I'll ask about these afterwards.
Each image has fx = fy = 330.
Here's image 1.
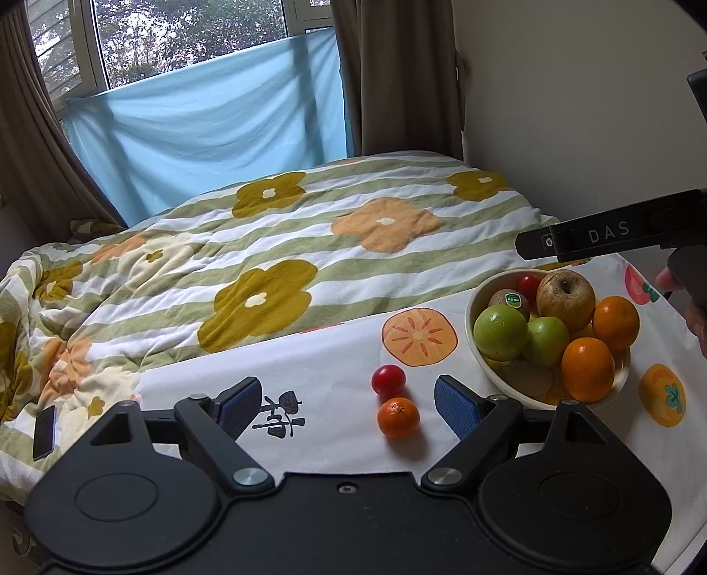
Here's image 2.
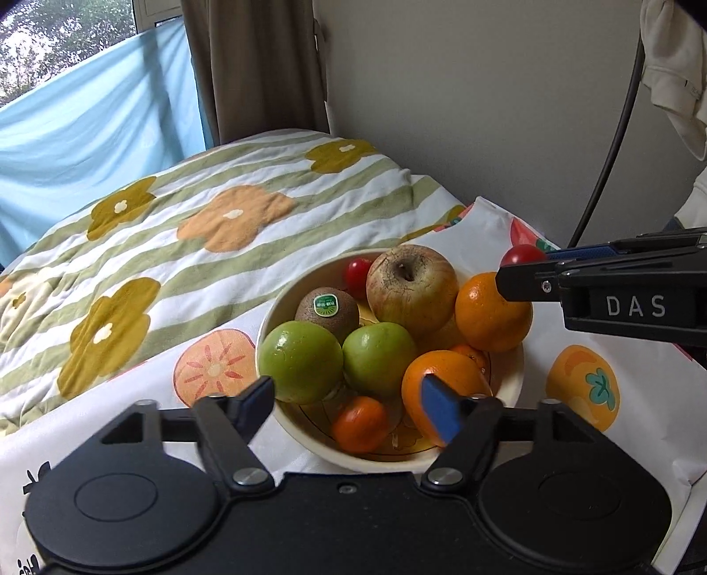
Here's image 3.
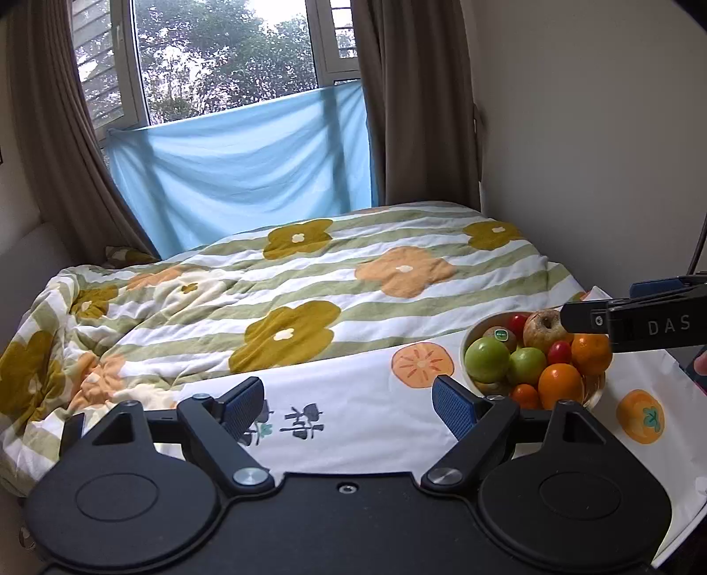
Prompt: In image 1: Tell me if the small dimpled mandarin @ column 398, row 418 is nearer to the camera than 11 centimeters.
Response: no

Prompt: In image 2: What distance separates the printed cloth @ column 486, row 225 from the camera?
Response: about 36.2 centimeters

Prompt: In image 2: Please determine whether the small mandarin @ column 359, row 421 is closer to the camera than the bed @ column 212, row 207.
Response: yes

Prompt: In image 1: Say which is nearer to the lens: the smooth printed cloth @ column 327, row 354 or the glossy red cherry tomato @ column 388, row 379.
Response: the glossy red cherry tomato

